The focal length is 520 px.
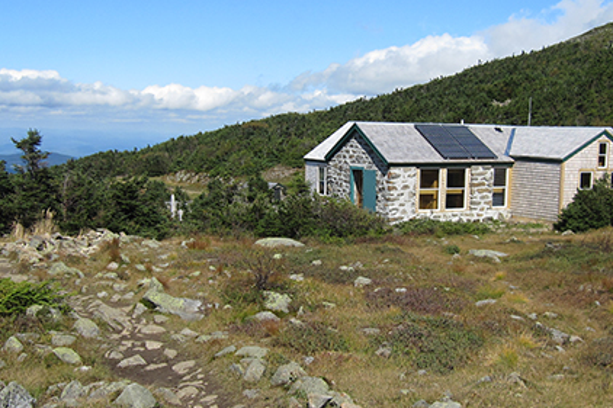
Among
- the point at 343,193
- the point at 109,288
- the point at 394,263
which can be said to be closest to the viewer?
the point at 109,288

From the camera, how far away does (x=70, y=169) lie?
21.1 metres

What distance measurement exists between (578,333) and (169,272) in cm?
806

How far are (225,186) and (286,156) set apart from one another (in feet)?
61.4

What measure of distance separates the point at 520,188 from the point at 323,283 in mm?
13879

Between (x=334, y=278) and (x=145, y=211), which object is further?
(x=145, y=211)

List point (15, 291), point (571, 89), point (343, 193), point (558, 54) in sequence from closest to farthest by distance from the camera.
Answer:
point (15, 291) → point (343, 193) → point (571, 89) → point (558, 54)

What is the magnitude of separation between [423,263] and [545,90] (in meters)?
36.4

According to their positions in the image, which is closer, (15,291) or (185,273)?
(15,291)

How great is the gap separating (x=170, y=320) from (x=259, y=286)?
6.15 ft

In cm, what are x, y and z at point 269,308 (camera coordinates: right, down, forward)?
(-65, 180, 900)

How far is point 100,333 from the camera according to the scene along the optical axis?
793 centimetres

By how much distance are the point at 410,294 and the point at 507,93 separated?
136 ft

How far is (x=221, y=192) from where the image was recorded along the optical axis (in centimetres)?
2110

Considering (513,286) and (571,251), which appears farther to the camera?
(571,251)

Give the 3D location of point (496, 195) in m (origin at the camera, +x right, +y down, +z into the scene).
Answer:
(7.70, -0.35, 21.74)

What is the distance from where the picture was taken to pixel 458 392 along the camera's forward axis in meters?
5.82

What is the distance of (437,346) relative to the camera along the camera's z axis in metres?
7.20

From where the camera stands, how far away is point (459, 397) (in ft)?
18.6

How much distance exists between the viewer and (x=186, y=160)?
156 ft

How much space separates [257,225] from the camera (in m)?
17.9

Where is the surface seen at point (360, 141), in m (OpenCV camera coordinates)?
(2.10, -2.43, 20.59)

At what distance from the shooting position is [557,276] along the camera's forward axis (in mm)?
11405
